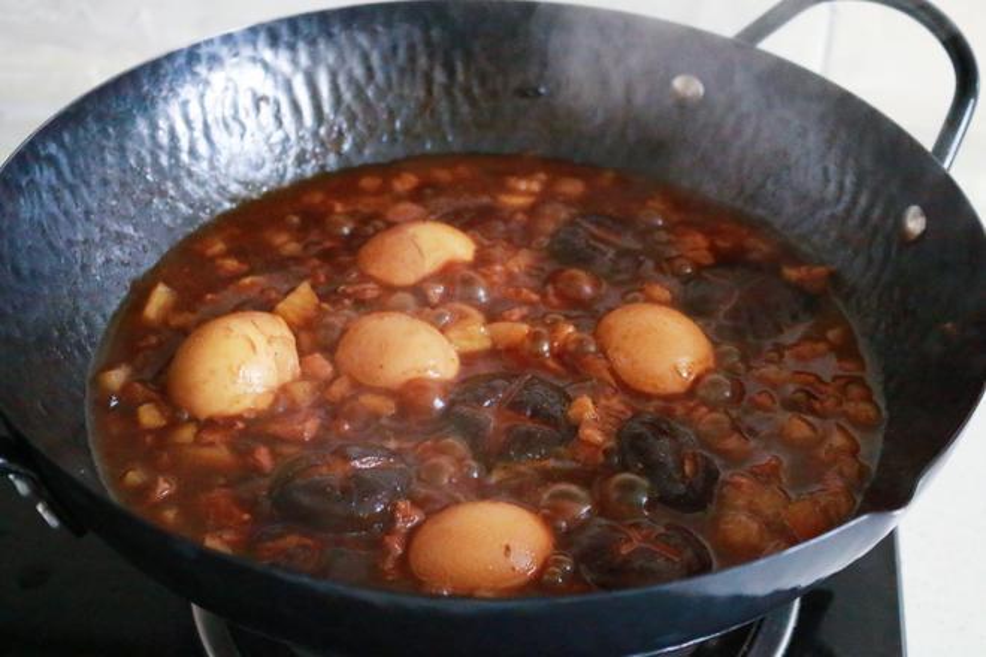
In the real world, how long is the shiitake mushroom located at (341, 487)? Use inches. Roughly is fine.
2 inches.
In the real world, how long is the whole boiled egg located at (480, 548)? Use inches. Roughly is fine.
2 inches.
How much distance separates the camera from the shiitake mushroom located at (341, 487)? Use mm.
603 millimetres.
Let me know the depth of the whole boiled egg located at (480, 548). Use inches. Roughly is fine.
23 inches.
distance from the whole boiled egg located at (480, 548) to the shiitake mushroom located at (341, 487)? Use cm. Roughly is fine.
6 centimetres.
